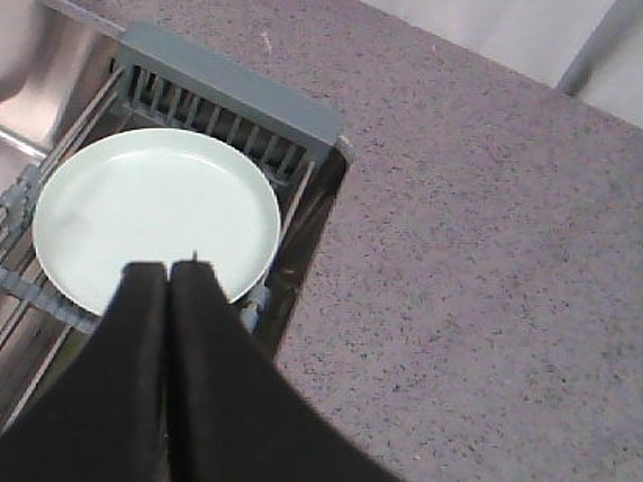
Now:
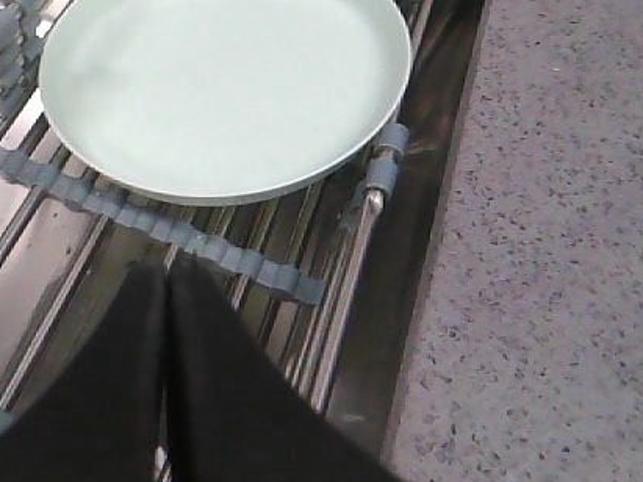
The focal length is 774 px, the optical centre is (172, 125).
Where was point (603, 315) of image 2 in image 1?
[360, 423]
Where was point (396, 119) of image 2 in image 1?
[264, 280]
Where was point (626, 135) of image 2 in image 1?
[403, 306]
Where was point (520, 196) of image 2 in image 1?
[327, 343]
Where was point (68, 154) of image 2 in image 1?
[46, 278]
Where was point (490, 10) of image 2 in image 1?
[333, 209]
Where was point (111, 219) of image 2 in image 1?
[73, 327]
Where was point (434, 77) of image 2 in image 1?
[293, 251]
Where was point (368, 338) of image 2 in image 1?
hidden
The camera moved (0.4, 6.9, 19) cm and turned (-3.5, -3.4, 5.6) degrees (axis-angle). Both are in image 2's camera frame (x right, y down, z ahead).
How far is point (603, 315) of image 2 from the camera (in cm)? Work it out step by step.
Same point in image 1: (360, 423)
Lens distortion: small
With the camera's turn undone = (360, 423) rotated by (3.5, 3.4, -5.6) degrees = (431, 353)
Shift in x = 431 - 603 = -172 px
Pixels from centre = 431 - 172 = 259 px
Depth = (focal length * move right - pixels from centre * move ahead) / shift = (774 * 0.4 - 259 * 19) / (-172) = (309.6 - 4921) / (-172) = -4611.4 / (-172) = 26.8 cm
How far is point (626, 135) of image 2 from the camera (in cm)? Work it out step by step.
Same point in image 1: (403, 306)
Lens distortion: small
With the camera's turn undone = (403, 306) rotated by (3.5, 3.4, -5.6) degrees = (465, 234)
Shift in x = 465 - 626 = -161 px
Pixels from centre = 465 - 172 = 293 px
Depth = (focal length * move right - pixels from centre * move ahead) / shift = (774 * 0.4 - 293 * 19) / (-161) = (309.6 - 5567) / (-161) = -5257.4 / (-161) = 32.7 cm
